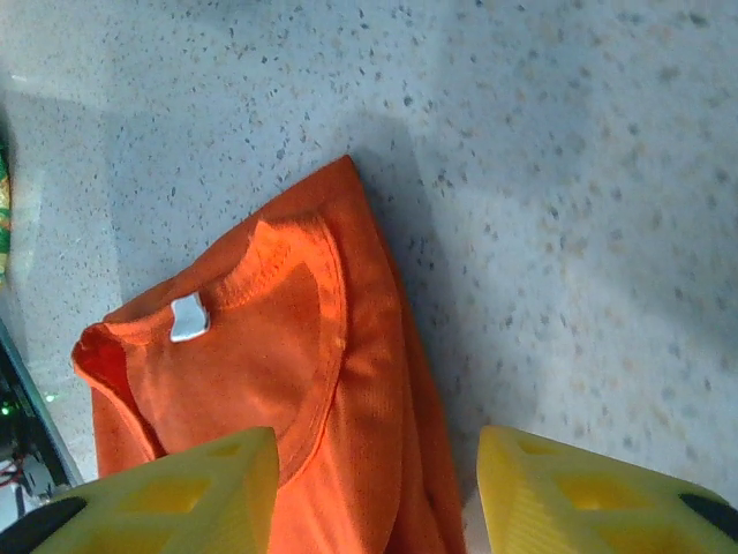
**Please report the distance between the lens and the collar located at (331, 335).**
13.4 cm.

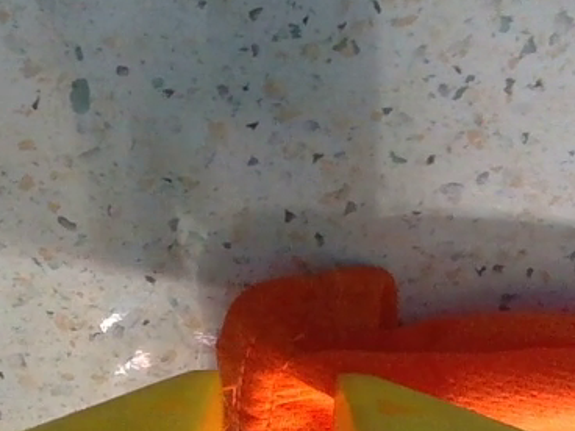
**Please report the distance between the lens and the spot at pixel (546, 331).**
10.5 cm.

